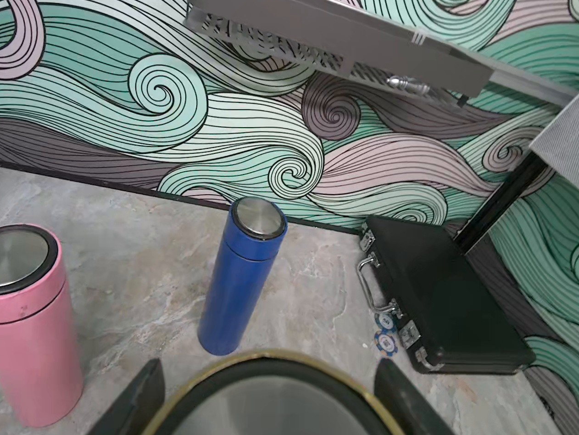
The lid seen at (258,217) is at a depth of 32 cm.
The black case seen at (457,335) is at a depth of 50 cm.
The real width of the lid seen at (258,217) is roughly 6 cm.
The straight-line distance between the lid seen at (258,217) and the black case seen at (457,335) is 41 cm.
